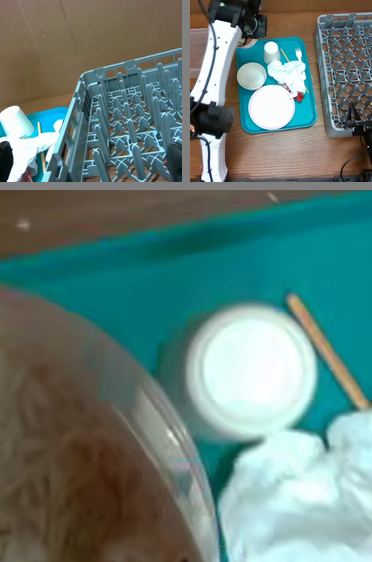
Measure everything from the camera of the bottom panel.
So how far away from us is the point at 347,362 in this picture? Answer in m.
Approximately 0.336 meters.

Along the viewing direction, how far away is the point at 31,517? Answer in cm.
12.2 centimeters from the camera.

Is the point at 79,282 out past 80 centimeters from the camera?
No.

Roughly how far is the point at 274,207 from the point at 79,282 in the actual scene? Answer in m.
Best guess: 0.114 meters.

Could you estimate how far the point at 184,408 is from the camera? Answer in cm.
Maybe 26.2 centimeters.

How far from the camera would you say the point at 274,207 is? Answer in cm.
Around 32.4 centimeters.

